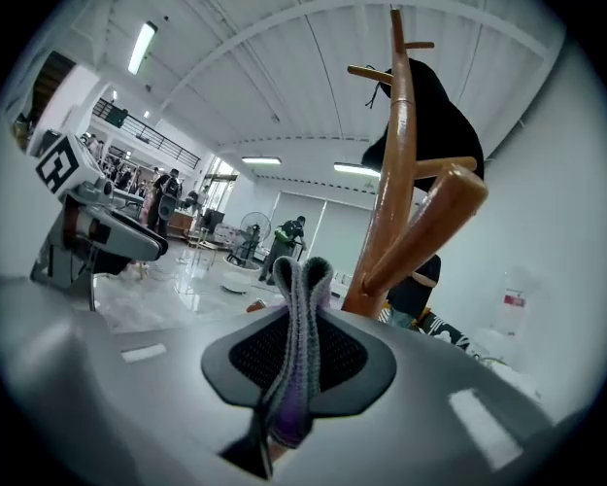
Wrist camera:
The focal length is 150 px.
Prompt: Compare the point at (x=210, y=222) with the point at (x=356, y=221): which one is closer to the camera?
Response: point at (x=356, y=221)

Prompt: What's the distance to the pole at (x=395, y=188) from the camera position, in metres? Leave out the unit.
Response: 0.11

